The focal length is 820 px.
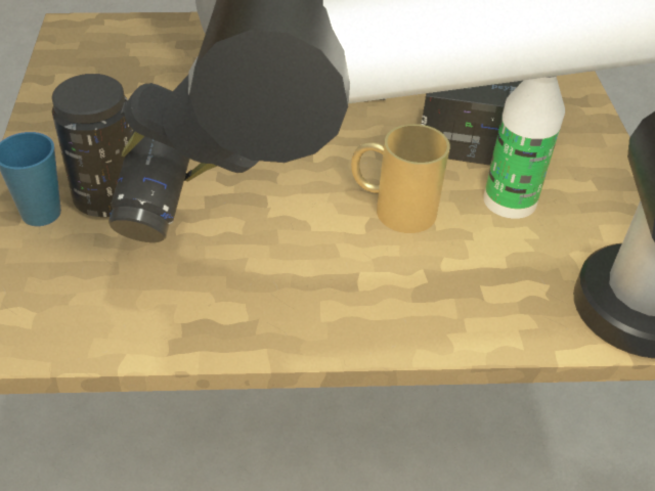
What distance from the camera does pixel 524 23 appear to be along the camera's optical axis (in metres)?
0.551

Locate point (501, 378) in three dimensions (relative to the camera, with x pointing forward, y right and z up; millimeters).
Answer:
(841, 176, -135)

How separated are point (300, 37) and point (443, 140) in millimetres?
439

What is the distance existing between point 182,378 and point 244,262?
0.530 ft

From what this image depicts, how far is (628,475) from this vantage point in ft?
5.443

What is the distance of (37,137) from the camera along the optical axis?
0.910 m

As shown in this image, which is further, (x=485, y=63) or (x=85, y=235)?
(x=85, y=235)

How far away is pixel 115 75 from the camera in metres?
1.160

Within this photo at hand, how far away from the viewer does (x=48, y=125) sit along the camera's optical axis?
107.2 cm

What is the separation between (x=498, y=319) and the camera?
870 mm

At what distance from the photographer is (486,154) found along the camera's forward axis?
40.88 inches

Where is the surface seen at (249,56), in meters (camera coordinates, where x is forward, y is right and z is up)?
(0.515, -0.049, 0.119)

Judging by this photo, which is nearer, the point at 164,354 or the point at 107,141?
the point at 164,354

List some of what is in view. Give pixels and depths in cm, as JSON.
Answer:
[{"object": "bottle", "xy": [524, 147], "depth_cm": 90.9}, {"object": "jar", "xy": [91, 138], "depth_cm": 86.5}, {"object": "cup", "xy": [33, 180], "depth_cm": 88.2}, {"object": "mug", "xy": [407, 180], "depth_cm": 90.1}]

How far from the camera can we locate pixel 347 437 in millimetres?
1687

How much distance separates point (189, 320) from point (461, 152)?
41.4cm

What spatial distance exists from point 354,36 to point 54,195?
50.8 cm
